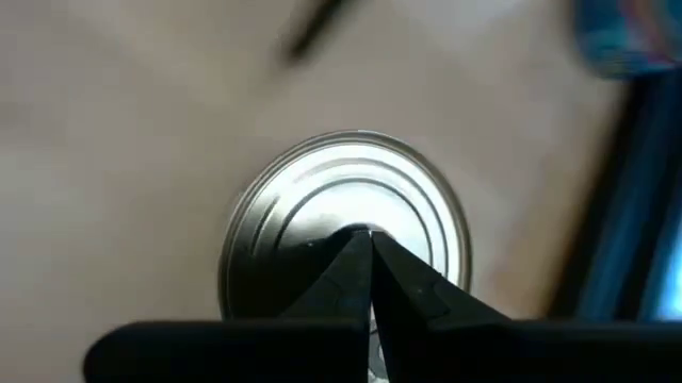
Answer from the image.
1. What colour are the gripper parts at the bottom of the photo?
They are black.
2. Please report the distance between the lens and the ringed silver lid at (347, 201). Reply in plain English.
Maybe 14.4cm.
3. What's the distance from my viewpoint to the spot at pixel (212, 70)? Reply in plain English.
12.9cm or so.
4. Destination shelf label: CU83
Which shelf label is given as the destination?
Shelf CU83
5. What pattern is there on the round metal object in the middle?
It has raised rings, one inside another.
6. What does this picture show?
A gripper is over the round metal end of what looks like a can on a pale surface, with blurry objects around it.
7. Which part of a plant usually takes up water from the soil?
The roots usually take up water from the soil.
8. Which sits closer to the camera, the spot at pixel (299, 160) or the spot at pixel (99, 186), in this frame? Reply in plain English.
The spot at pixel (99, 186) is closer to the camera.
